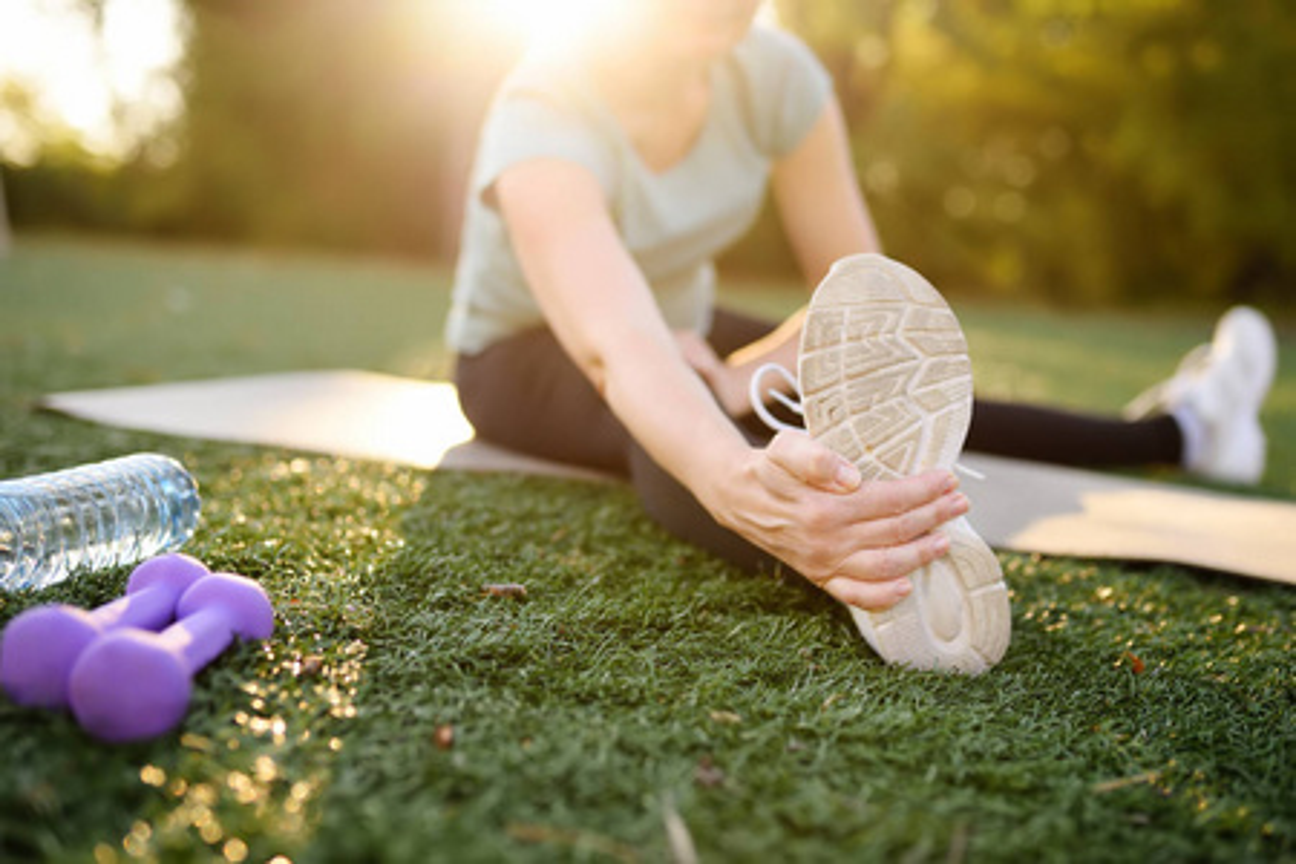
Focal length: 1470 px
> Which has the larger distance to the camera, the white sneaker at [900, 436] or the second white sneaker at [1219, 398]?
second white sneaker
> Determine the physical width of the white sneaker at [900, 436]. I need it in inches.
3.3
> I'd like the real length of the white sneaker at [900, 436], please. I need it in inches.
11.4
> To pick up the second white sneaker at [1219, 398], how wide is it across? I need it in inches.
4.7
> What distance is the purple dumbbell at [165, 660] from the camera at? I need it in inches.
34.3
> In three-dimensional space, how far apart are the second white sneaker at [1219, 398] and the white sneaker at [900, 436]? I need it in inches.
33.1
